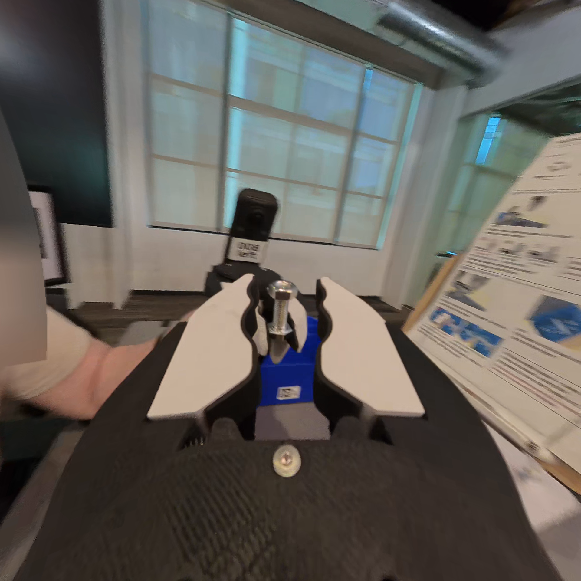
(1) What's the depth of pixel 183,365 in this frame?
Solution: Looking through the camera, pixel 183,365 is about 7.6 cm away.
(2) Give me the direct distance from pixel 455,112 to the poster board near 503,298.
Solution: Measured in 3D, the distance from pixel 455,112 to the poster board near 503,298 is 348.7 cm.
(3) For this image, is the blue box near 284,377 less than 100 cm away from the camera? (yes/no)
Solution: yes
(4) Find which of pixel 493,126 and the poster board near 503,298 lies farther from the camera.
Solution: Given pixel 493,126 and the poster board near 503,298, the farther one from the lens is pixel 493,126.
(5) Please verify whether the lens is less than 200 cm from pixel 398,222. (yes/no)
Solution: no
(6) Quick sanity check: pixel 545,169 more than 30 cm out from the camera? (yes/no)
Solution: yes
